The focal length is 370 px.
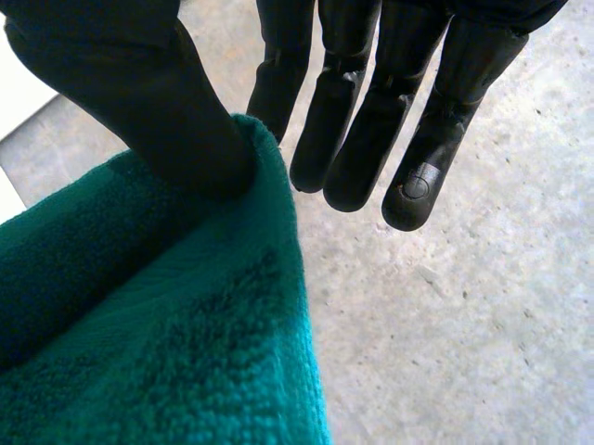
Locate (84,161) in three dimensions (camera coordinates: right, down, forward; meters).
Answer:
(-0.485, -0.134, 0.844)

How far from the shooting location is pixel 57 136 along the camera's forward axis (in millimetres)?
872

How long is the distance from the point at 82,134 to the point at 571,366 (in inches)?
43.17

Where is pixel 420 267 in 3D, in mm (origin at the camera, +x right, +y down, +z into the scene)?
(237, 89, 680)

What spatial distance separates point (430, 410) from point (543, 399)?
0.605 ft

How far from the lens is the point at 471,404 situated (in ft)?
2.032

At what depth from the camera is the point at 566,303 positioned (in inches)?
24.63

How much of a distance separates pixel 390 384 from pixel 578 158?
0.535 m

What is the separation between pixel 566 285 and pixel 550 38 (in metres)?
0.476

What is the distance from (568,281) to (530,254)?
7.3 centimetres

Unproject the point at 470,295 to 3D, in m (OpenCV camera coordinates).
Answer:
(0.318, 0.137, 0.656)

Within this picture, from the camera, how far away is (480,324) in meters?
0.643

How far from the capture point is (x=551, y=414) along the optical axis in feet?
1.962

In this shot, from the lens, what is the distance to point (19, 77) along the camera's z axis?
797 millimetres

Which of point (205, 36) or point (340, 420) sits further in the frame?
point (205, 36)

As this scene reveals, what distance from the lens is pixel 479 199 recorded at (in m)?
0.685

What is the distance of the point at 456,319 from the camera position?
0.652 metres

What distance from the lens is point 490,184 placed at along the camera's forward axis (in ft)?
2.250

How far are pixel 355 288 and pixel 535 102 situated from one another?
496 mm

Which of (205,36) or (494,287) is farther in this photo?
(205,36)

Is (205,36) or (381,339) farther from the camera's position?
(205,36)
